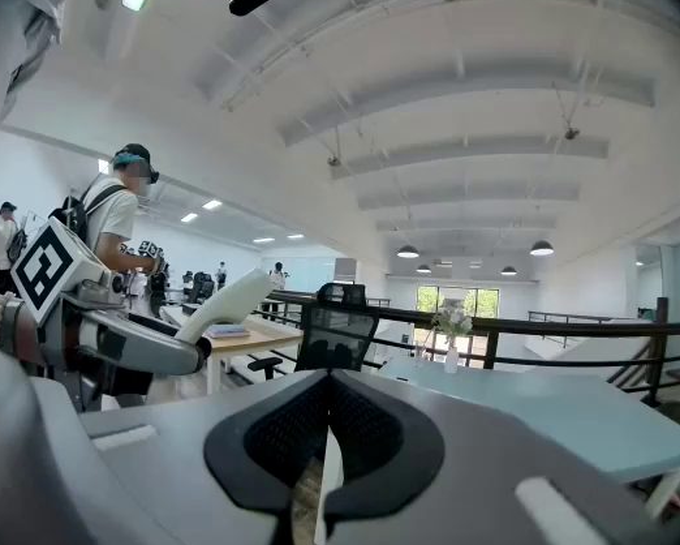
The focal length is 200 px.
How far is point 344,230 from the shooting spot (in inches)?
203.18

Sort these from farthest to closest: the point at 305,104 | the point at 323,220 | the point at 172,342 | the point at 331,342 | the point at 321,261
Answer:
the point at 321,261, the point at 323,220, the point at 305,104, the point at 331,342, the point at 172,342

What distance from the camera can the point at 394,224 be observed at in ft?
19.018

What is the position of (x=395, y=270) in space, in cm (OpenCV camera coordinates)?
(198.8, -7.3, 695.2)

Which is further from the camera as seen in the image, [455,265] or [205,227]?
[455,265]

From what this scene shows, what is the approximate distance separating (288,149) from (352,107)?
146.9 centimetres

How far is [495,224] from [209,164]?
6.536 m

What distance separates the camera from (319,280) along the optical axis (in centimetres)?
599.3

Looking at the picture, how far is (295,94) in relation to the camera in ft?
6.993

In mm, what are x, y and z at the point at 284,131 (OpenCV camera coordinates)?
(-936, -2467, 2926)

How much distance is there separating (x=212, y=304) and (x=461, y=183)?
17.025ft

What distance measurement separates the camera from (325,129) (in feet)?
8.681

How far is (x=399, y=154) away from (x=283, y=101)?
7.633 ft

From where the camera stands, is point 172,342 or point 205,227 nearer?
point 172,342

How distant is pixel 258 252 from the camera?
6265 mm

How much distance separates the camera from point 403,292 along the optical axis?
7.066 m

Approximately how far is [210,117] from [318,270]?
468.9 cm

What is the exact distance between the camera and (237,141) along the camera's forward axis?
2.654 metres

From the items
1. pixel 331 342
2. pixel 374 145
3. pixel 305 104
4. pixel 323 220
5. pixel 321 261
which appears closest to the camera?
pixel 331 342

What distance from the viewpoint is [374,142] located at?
3.206m

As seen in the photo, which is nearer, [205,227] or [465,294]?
[205,227]

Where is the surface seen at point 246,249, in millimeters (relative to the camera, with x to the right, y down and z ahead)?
(-3023, -753, 5986)

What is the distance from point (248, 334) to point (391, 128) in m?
3.546
